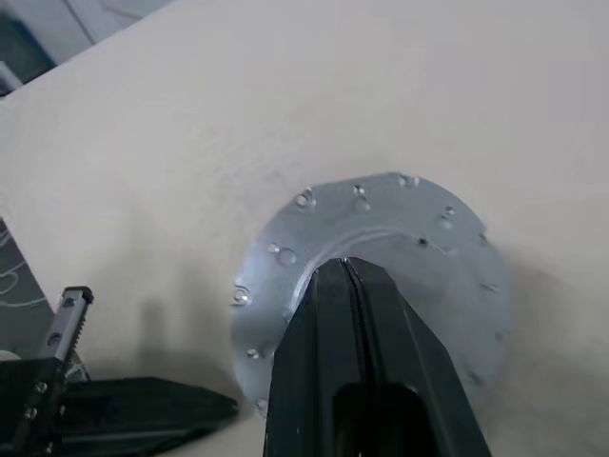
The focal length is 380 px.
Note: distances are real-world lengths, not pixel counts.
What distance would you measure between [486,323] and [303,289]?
49 millimetres

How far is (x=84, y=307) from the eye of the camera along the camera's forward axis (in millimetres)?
170

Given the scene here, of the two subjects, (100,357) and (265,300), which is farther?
(100,357)

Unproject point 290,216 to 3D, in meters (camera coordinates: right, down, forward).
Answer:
(-0.002, -0.003, 0.106)

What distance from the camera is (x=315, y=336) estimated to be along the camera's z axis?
65mm

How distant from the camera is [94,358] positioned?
0.203 meters

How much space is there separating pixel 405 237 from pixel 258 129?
0.620ft

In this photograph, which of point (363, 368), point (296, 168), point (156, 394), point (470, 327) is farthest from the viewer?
point (296, 168)

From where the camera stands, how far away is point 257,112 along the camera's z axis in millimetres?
277

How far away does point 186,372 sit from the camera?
7.49 inches

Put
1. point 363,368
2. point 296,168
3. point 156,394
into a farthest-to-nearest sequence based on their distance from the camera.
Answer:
point 296,168, point 156,394, point 363,368

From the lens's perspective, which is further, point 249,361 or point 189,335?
point 189,335

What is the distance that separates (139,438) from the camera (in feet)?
0.505

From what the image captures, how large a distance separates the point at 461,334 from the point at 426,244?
25 millimetres

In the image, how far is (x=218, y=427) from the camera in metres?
0.164

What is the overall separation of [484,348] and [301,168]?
0.168m

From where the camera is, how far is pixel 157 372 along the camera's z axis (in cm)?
19.3

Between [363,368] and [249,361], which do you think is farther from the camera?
[249,361]

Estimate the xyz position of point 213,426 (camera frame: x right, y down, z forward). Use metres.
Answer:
(-0.037, 0.086, 0.162)

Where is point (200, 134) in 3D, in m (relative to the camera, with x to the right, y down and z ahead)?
(-0.073, -0.069, 0.277)

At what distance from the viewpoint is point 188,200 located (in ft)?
0.811

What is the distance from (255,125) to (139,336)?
0.159m

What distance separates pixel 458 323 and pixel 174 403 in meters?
0.128
